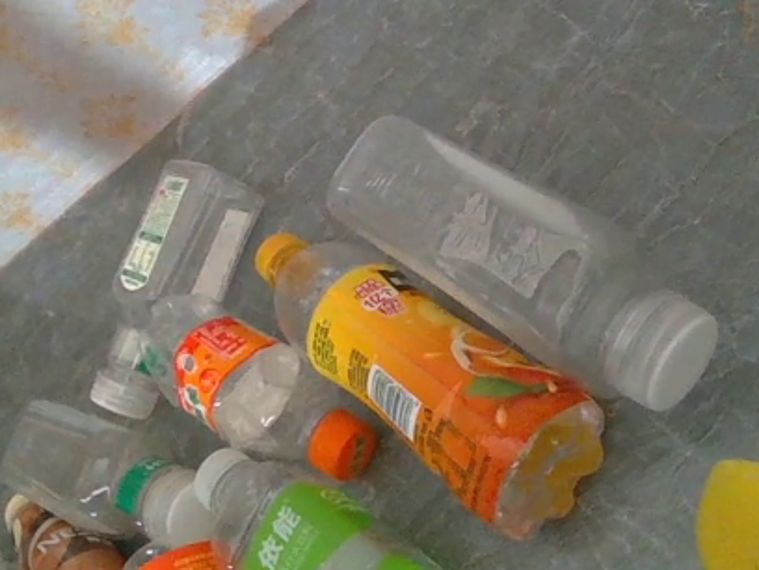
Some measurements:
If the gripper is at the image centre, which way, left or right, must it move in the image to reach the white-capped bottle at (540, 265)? right
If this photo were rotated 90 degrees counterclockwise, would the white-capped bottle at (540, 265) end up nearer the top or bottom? top
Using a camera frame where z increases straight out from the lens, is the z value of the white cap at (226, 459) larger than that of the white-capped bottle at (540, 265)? yes
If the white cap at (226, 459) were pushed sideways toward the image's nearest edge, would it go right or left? left
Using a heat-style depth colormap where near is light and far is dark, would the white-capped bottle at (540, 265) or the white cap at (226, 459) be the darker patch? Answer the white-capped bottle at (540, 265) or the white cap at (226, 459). the white cap
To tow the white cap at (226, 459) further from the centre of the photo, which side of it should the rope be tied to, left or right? left
